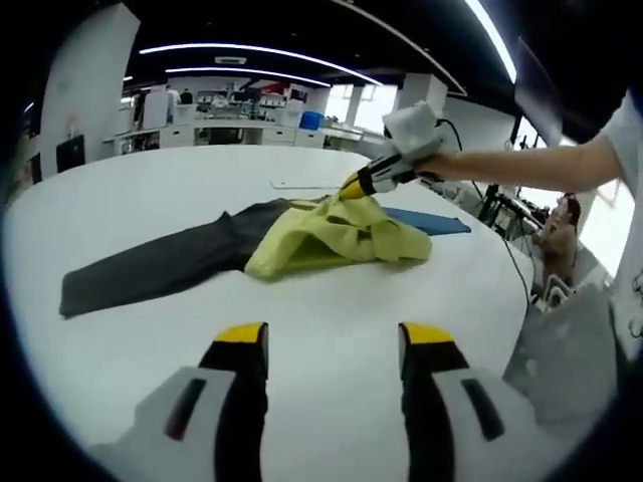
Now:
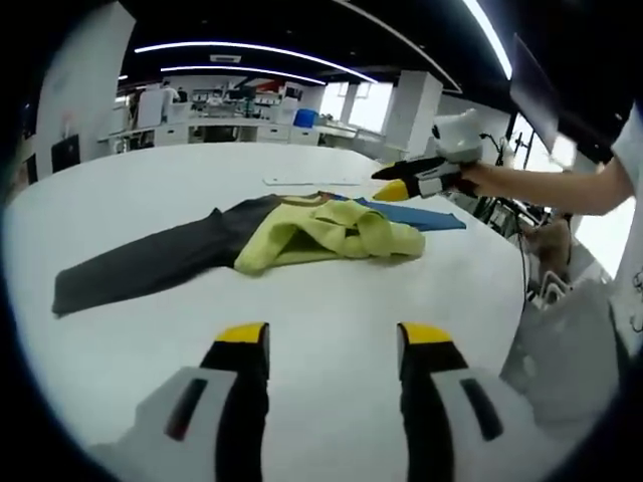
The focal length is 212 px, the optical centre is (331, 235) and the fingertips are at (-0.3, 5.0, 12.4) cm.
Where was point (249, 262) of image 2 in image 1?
[260, 266]
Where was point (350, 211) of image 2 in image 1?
[361, 214]
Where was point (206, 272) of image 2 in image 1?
[217, 276]
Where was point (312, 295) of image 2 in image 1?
[322, 300]
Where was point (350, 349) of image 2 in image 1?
[356, 353]
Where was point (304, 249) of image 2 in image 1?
[315, 254]
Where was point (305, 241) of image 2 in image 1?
[316, 246]
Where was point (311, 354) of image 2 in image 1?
[318, 359]
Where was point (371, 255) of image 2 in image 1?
[379, 259]
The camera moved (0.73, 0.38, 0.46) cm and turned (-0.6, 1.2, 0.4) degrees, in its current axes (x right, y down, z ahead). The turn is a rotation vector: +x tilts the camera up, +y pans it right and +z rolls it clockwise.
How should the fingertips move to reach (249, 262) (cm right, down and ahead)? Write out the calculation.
Same point in image 1: (260, 266)
Lens distortion: small
Corrected for the turn = (260, 266) rotated by (0.6, -1.2, -0.4) degrees = (255, 264)
Parallax in x = 255 - 249 = 6 px, too small to triangulate
Depth by eye ~ 24.3 cm
Right of the camera ~ -9.9 cm
Down from the camera ~ 3.3 cm
Offset = (right, down, depth) - fingertips = (-9.9, 3.3, 24.3) - (-0.3, 5.0, 12.4) = (-9.6, -1.7, 11.9) cm
If I closed now, would that point be between the fingertips? no
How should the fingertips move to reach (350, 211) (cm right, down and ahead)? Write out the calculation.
Same point in image 1: (361, 214)
Lens distortion: small
Corrected for the turn = (361, 214) rotated by (0.6, -1.2, -0.4) degrees = (356, 212)
Parallax in x = 356 - 350 = 6 px, too small to triangulate
Depth by eye ~ 34.1 cm
Right of the camera = (x - centre x) * depth / focal length = (350 - 331) * 34.1 / 212 = 3.1 cm
Down from the camera = (y - centre y) * depth / focal length = (211 - 235) * 34.1 / 212 = -3.9 cm
Offset = (right, down, depth) - fingertips = (3.1, -3.9, 34.1) - (-0.3, 5.0, 12.4) = (3.4, -8.9, 21.7) cm
If I closed now, would that point be between the fingertips? no
